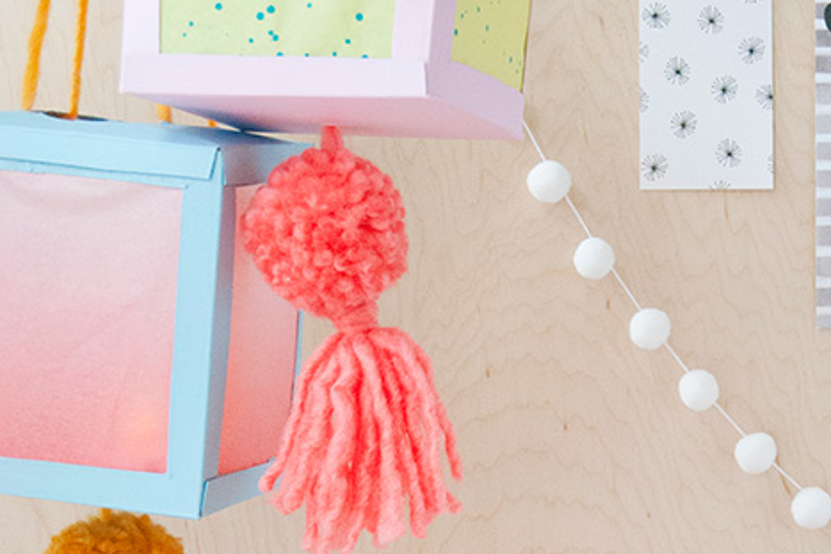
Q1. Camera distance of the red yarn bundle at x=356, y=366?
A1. about 99.2 cm

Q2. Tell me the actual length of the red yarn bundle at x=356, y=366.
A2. about 17.3 cm

